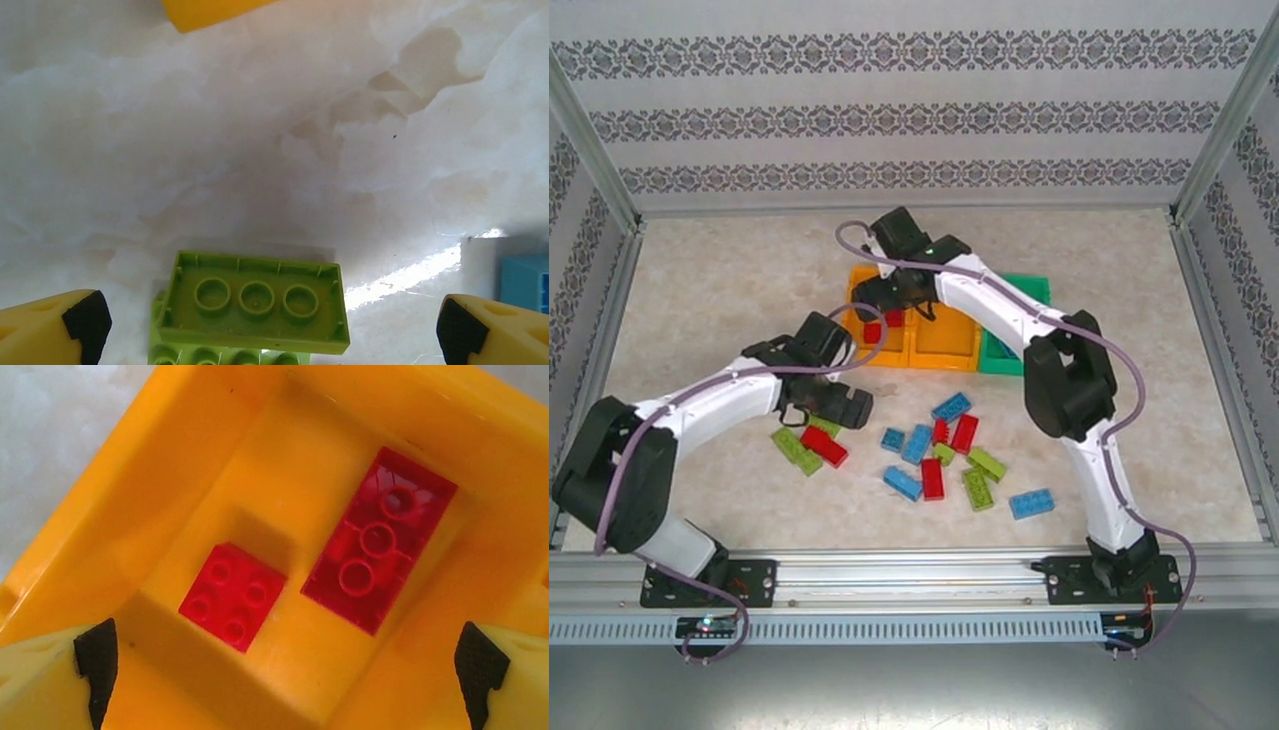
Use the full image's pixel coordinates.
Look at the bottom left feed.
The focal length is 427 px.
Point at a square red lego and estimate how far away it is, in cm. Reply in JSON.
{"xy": [234, 595], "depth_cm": 16.5}
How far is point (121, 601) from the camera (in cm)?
18.1
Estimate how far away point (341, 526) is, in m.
0.162
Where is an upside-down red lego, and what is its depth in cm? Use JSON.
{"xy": [380, 541], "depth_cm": 15.9}
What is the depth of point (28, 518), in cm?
20.2
